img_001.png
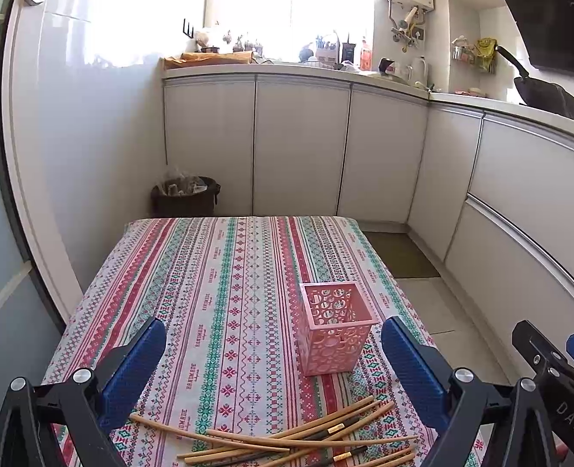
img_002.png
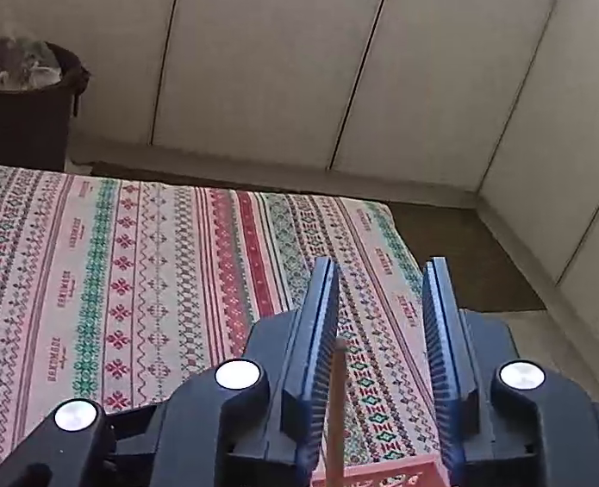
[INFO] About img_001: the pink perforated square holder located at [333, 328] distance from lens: 26.2 cm
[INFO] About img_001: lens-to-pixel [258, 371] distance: 30.6 cm
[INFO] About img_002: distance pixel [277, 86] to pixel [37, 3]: 51.6 cm
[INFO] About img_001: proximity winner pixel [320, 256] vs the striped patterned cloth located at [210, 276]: the striped patterned cloth located at [210, 276]
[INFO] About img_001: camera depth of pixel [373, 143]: 110.5 cm
